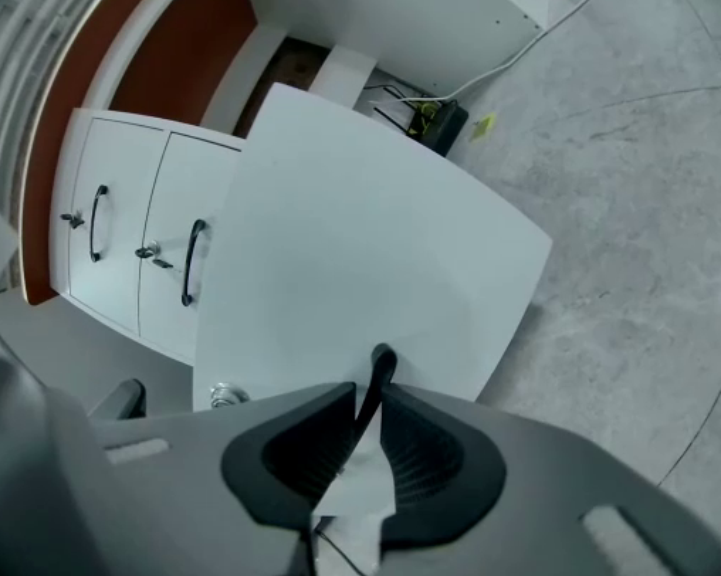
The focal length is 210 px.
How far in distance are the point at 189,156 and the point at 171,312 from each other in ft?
0.701

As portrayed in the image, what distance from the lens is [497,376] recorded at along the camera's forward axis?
0.675ft

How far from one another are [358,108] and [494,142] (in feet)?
1.644

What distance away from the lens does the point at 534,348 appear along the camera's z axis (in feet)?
0.574

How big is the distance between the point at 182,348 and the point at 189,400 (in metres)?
0.429

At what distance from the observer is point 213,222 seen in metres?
0.230

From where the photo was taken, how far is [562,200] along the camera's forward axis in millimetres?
174

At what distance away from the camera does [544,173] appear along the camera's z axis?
20.2cm

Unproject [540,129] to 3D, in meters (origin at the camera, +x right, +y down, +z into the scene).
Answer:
(0.266, -0.234, 0.210)

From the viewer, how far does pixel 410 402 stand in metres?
0.085

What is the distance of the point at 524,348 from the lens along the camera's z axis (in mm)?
186

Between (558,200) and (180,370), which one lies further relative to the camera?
(180,370)

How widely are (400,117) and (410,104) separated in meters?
0.072

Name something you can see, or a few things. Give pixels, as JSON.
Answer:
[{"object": "handle", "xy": [376, 378]}]

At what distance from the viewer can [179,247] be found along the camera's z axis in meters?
0.231

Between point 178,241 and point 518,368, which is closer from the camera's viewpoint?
point 518,368

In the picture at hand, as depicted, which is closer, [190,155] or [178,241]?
[190,155]

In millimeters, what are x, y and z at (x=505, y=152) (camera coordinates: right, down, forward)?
(246, -229, 279)
